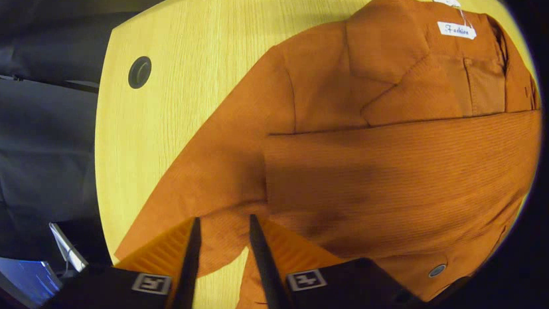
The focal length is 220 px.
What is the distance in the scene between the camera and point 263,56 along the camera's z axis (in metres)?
0.189

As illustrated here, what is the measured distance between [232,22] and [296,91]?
12.9 cm

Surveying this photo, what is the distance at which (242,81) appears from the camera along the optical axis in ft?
0.645

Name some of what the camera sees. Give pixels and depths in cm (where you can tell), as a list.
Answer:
- outstretched sleeve (208, 165): 20.3 cm
- collar (421, 64)

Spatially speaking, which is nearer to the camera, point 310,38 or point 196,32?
point 310,38

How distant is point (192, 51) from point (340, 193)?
0.237m

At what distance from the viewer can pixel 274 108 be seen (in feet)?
0.594

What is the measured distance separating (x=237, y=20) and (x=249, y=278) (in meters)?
0.342

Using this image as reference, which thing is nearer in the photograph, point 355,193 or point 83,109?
point 355,193

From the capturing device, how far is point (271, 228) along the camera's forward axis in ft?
0.440

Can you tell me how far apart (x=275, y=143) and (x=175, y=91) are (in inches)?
5.81

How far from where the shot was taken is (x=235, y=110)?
7.66 inches

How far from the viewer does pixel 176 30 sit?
219 millimetres

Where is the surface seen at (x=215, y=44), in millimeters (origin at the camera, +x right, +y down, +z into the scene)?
(-62, -141, 206)

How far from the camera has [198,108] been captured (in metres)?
0.218

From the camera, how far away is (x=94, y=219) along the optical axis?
29.26 inches

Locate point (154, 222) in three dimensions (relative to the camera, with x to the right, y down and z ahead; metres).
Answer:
(-0.155, 0.111, 0.242)
